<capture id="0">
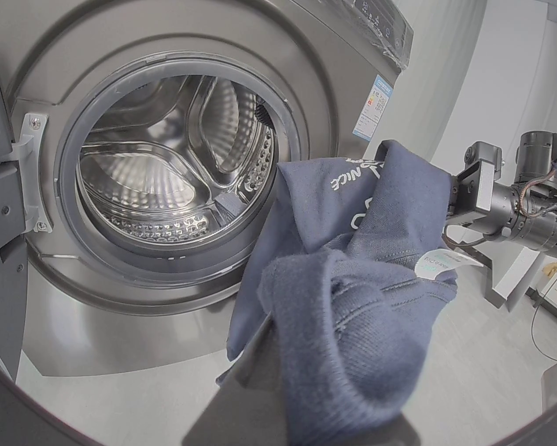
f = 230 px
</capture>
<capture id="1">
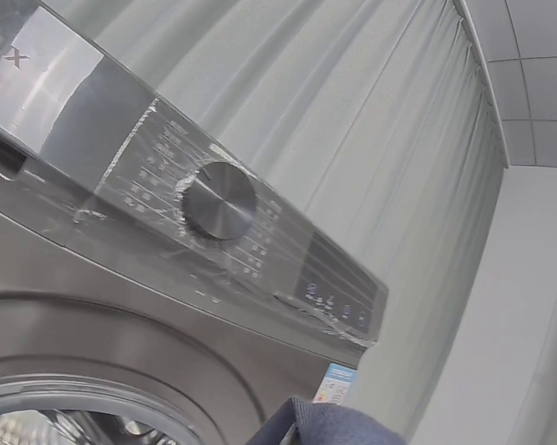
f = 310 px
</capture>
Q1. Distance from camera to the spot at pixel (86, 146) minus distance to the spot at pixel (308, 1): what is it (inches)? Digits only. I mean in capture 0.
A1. 8.0

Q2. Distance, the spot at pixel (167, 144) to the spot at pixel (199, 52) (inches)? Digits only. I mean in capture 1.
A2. 26.2

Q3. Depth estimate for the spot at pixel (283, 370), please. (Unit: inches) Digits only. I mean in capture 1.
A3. 11.9

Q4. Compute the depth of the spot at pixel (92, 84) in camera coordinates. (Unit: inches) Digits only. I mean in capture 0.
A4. 5.8

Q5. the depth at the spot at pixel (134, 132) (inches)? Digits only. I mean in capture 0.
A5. 16.6

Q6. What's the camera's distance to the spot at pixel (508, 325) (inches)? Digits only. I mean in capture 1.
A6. 72.1

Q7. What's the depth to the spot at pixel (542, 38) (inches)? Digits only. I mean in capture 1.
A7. 55.1

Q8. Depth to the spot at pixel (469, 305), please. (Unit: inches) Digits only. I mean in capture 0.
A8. 46.4

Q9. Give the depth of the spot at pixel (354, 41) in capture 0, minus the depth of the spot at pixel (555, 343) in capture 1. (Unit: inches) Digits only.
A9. -54.8

